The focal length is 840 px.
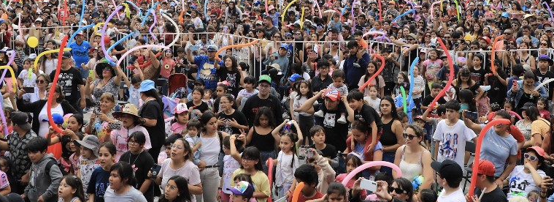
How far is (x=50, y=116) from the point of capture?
340 inches

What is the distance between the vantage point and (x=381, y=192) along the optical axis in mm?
5519

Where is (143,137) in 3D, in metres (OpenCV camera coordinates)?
(-1.17, 0.32, 7.35)

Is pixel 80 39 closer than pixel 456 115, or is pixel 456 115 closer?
pixel 456 115

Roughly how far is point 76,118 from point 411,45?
20.9ft

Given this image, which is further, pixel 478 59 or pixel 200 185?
pixel 478 59

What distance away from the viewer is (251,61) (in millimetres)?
14201

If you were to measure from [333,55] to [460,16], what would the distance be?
9.58 metres

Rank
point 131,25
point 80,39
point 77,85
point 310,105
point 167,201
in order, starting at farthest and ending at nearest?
1. point 131,25
2. point 80,39
3. point 77,85
4. point 310,105
5. point 167,201

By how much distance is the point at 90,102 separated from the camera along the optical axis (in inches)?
454

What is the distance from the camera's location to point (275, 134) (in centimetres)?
823

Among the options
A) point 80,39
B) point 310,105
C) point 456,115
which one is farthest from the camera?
point 80,39

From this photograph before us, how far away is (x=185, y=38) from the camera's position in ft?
52.4

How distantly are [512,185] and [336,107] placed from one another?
8.45 ft

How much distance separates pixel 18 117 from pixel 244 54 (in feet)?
22.4

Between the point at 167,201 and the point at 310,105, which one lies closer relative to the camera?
the point at 167,201

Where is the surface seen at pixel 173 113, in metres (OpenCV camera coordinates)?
(-1.18, 0.14, 9.53)

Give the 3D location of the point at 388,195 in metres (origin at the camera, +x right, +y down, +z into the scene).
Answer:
(0.74, 0.63, 5.52)

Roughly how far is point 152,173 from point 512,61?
6816 millimetres

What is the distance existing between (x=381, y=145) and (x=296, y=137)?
2.74 ft

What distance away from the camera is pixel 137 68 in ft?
39.5

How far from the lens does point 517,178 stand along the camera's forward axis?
647cm

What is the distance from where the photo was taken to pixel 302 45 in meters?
13.9
